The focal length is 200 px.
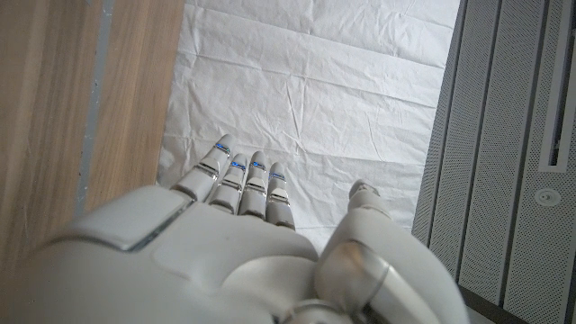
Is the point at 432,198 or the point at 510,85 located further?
the point at 432,198

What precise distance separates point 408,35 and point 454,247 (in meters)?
1.198

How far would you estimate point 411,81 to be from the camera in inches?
25.89

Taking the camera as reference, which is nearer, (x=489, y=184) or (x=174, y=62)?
(x=174, y=62)

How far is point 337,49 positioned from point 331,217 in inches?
18.56

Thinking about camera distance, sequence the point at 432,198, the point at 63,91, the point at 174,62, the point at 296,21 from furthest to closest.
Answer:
the point at 432,198
the point at 296,21
the point at 174,62
the point at 63,91

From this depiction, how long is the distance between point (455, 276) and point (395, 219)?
2.971 ft

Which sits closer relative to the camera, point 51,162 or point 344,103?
point 51,162

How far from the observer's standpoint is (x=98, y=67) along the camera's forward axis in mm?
251

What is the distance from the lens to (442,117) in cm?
140.9

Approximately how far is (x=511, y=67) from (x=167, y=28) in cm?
163.6

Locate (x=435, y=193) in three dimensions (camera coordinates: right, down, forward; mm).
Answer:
(1044, 173, 1379)

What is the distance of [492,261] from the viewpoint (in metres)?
1.035

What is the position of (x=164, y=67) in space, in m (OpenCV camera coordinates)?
(-0.265, -0.204, 0.441)

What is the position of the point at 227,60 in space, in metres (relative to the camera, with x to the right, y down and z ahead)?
(-0.151, -0.261, 0.530)

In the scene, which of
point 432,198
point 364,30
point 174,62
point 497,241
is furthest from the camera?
point 432,198

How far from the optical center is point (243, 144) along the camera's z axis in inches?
21.07

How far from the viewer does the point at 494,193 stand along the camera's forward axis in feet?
3.507

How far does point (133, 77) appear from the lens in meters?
0.331

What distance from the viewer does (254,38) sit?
54.0 centimetres

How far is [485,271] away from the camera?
1055 millimetres

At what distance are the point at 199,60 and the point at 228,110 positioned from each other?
135mm

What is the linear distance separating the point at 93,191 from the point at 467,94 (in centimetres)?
180.5
